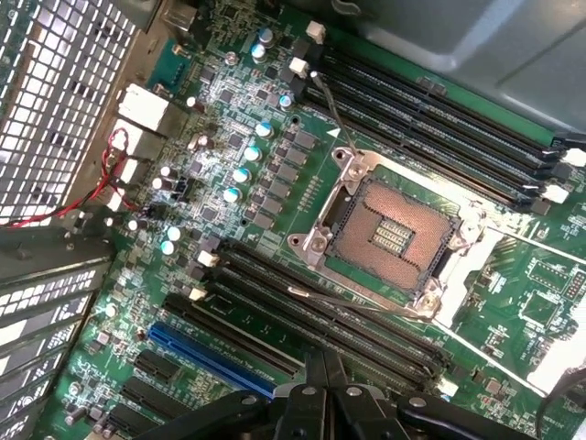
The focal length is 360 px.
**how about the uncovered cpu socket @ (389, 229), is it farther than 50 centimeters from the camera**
No

